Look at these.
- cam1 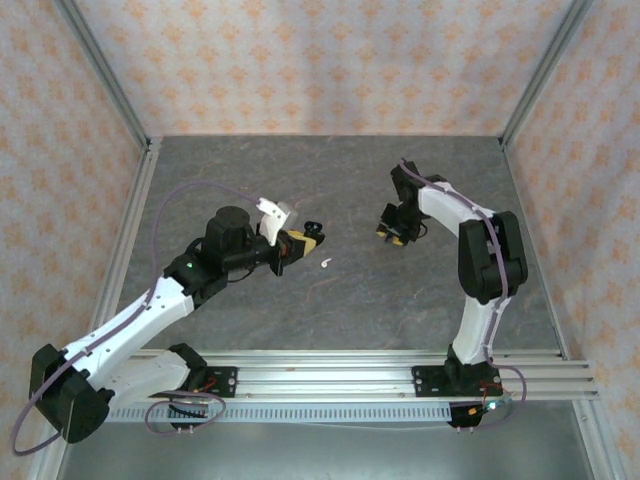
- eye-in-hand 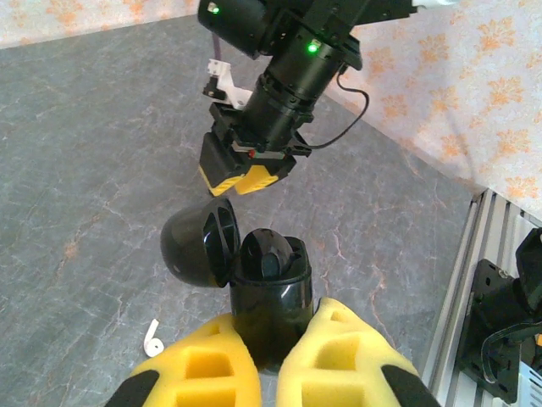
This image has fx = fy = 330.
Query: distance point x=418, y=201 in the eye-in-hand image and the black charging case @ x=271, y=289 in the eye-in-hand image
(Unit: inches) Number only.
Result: 21.7
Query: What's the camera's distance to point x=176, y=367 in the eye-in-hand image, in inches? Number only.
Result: 2.5
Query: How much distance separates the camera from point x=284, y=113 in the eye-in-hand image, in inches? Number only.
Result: 11.9
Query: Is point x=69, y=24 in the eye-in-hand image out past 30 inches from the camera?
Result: no
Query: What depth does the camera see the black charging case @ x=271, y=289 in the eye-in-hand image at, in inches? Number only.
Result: 2.9
